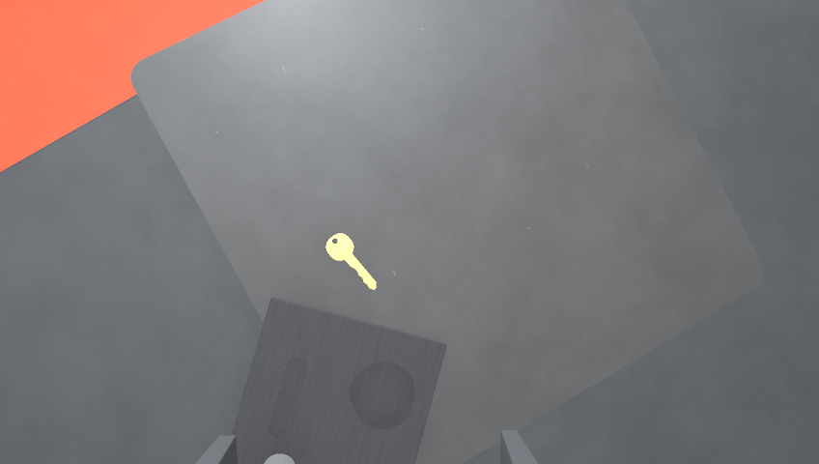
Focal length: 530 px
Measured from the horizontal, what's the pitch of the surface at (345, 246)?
about 0 deg

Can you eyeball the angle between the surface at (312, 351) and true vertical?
about 90 deg

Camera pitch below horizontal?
about 84 deg

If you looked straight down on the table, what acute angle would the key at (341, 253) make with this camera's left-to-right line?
about 50 deg

